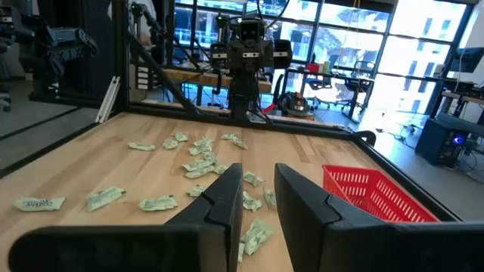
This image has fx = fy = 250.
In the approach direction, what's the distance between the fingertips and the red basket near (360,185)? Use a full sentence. For the fingertips to be even with the red basket near (360,185), the arm must advance 0.292 m.
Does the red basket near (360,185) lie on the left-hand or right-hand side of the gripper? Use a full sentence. In this image, the red basket near (360,185) sits on the gripper's right.
